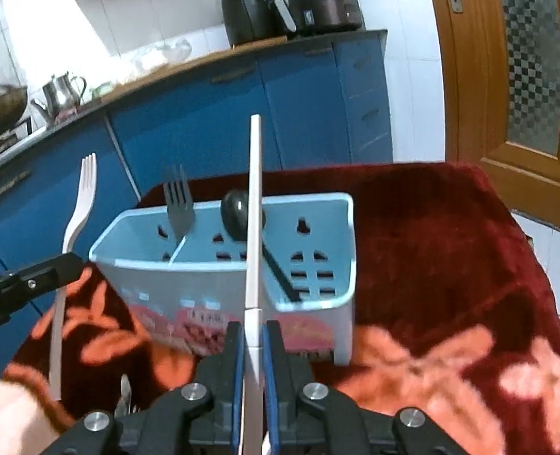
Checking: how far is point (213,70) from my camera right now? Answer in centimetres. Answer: 76.0 cm
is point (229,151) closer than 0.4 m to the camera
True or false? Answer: False
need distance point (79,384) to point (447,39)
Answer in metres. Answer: 1.525 m
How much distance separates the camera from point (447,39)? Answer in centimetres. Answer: 102.2 cm
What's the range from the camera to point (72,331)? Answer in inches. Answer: 11.3 in
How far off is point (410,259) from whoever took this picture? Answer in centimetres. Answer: 28.8 cm
